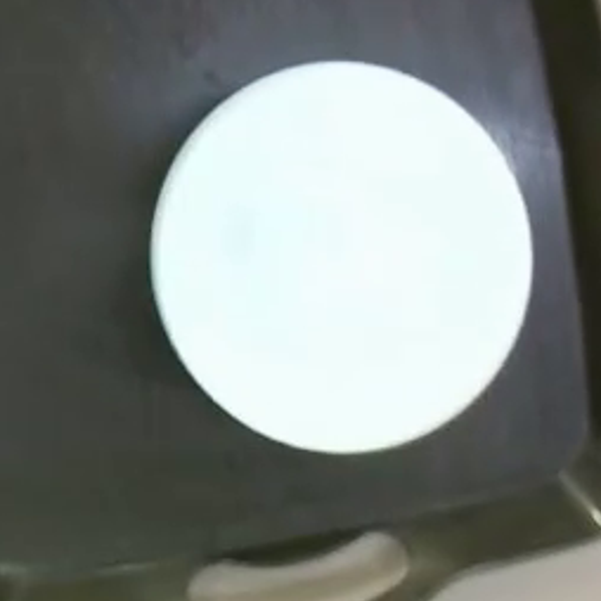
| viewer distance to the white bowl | 24 centimetres |
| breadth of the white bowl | 12 centimetres |
